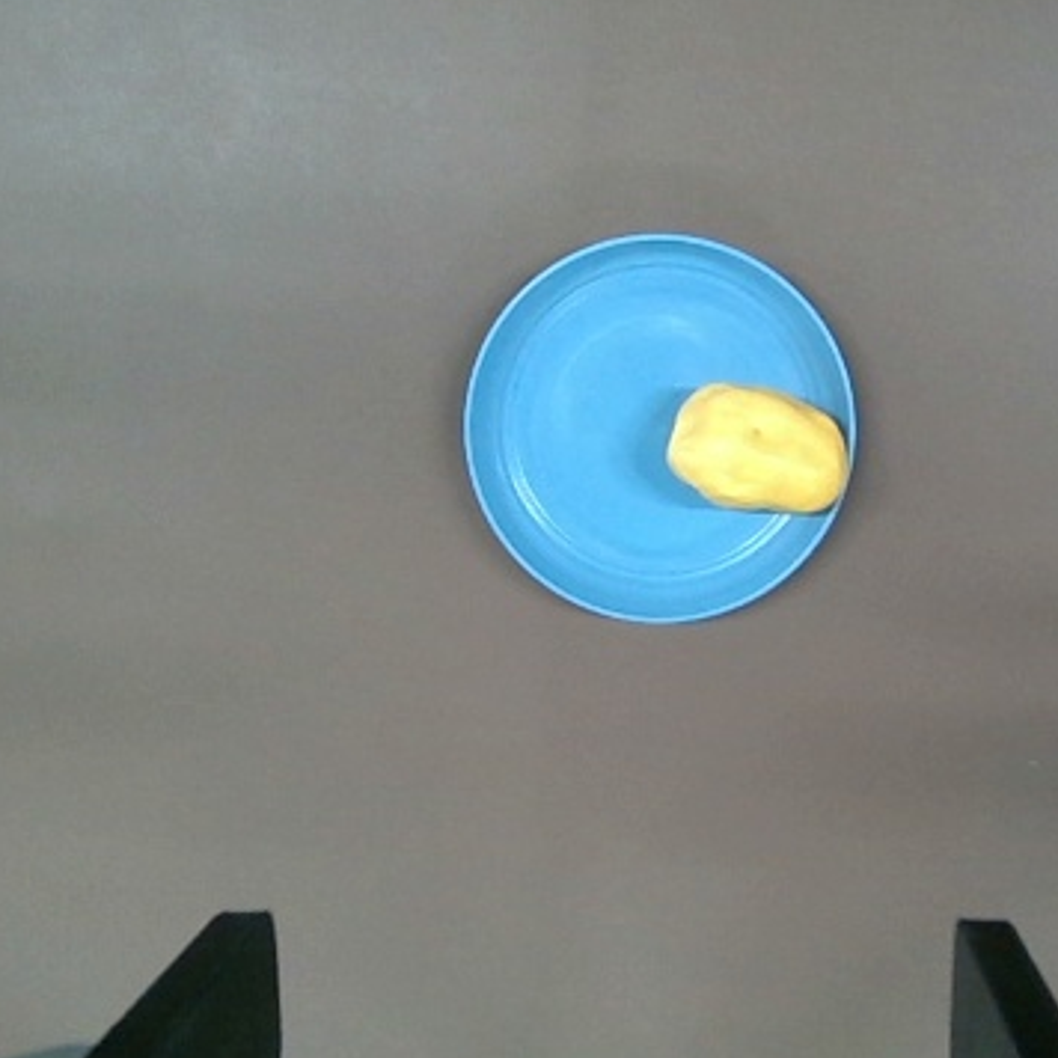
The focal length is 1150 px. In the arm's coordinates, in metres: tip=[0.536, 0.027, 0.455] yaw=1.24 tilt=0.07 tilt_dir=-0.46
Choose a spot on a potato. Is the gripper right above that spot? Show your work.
Potato: at (759, 447)
Going straight down, the gripper lands at: (680, 484)
Gap right in the picture ≈ 0.039 m
Gap up in the picture ≈ 0.025 m
Picture right, in the arm's axes = (cos(yaw), sin(yaw)) = (cos(1.24), sin(1.24)) = (0.325, 0.946)
Picture up, in the arm's axes = (-sin(yaw), cos(yaw)) = (-0.946, 0.325)
Move = gap right * picture right + gap up * picture up = 0.039 * (0.325, 0.946) + 0.025 * (-0.946, 0.325) = (-0.011, 0.045) m
New position = tip + move = (0.536, 0.027) + (-0.011, 0.045) = (0.525, 0.072) m
Distance to move = sqrt((-0.011)^2 + 0.045^2) = 0.046 m
Lined up (within 0.02 m)? 0.046 >= 0.02, so no
